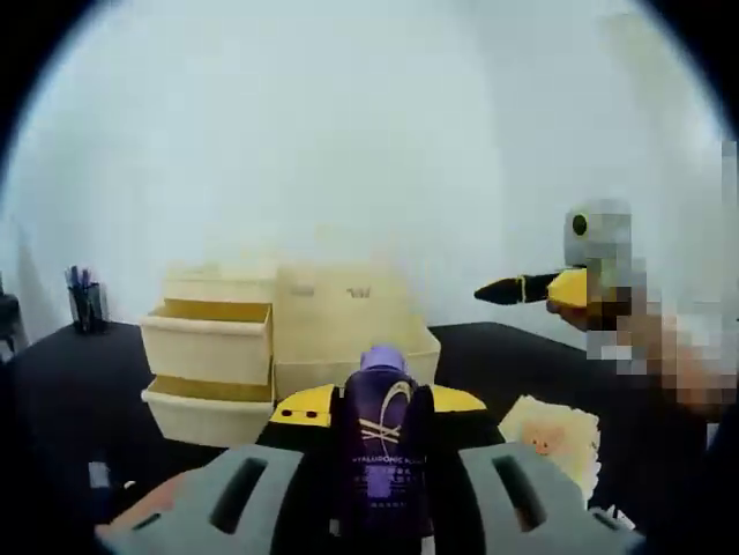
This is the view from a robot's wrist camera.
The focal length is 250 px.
Please compute the straight-line distance between the purple cosmetic bottle at [386, 445] and the yellow packet at [557, 435].
A) 6 centimetres
B) 21 centimetres
C) 3 centimetres
D) 11 centimetres
B
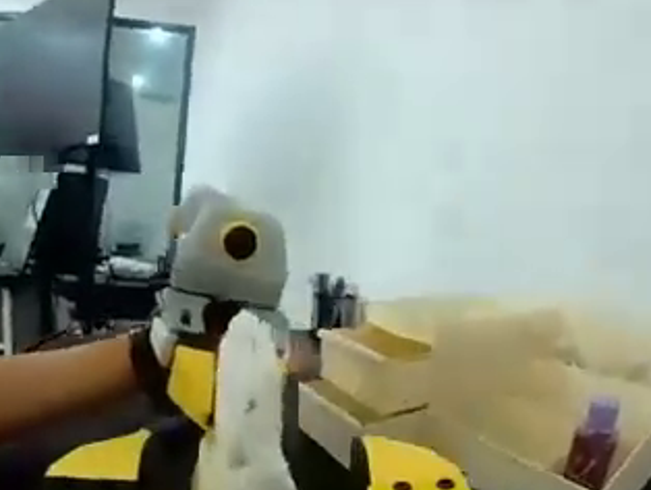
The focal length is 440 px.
Please compute the straight-line distance between the wooden organizer at [515, 366] and the purple cosmetic bottle at [596, 443].
A) 13 centimetres
B) 20 centimetres
B
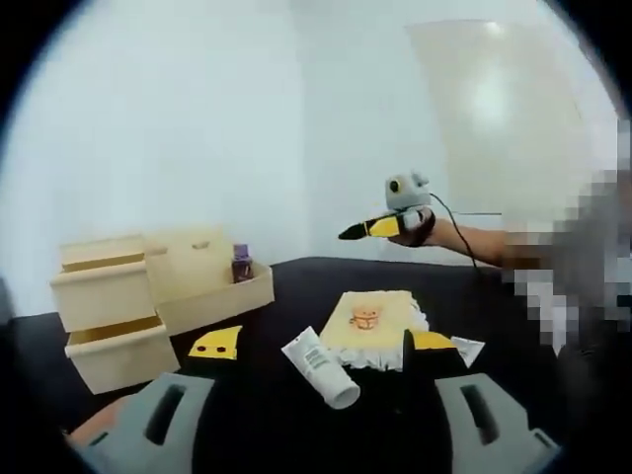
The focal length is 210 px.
Please compute the straight-line distance between the small purple cosmetic bottle at [241, 263] and the white cosmetic tube at [321, 364].
A) 150 centimetres
B) 24 centimetres
C) 82 centimetres
D) 45 centimetres
B
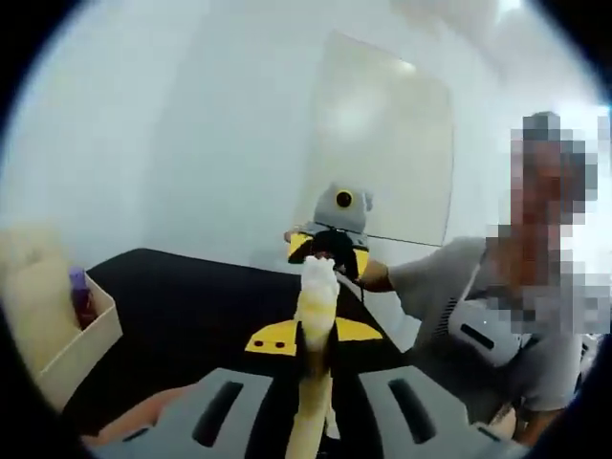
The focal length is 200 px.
Please compute the straight-line distance between point [385, 76] and the black table at [172, 305].
A) 51 centimetres
B) 17 centimetres
C) 89 centimetres
D) 29 centimetres
C
